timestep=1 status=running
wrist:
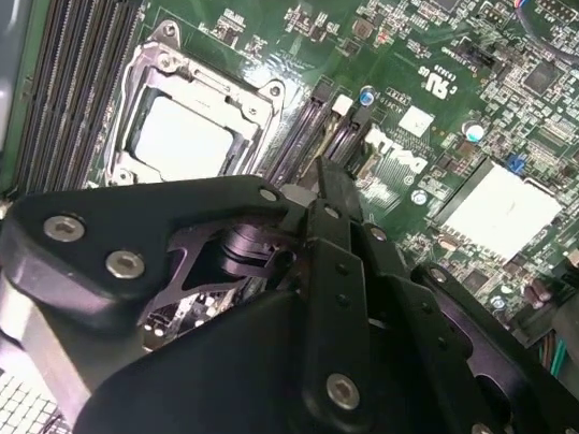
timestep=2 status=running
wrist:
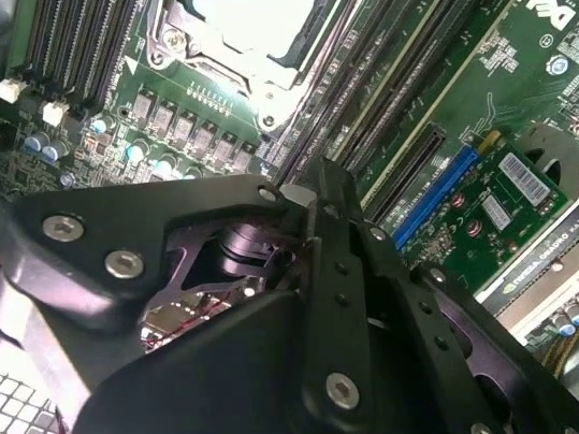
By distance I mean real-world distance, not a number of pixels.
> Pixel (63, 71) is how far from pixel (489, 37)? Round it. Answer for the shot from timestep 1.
8in
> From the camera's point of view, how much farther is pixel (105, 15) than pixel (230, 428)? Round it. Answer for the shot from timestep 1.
5in
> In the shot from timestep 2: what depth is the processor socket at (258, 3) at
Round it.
7in
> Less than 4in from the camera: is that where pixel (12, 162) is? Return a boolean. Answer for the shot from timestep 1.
False
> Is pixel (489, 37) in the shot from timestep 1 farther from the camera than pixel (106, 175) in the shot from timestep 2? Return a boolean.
False
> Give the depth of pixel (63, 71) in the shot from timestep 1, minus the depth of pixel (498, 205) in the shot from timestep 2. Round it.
2in
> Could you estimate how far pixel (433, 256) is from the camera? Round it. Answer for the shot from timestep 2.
7in
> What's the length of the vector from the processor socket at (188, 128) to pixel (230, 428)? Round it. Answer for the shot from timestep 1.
7in
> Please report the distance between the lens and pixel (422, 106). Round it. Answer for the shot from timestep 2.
7in
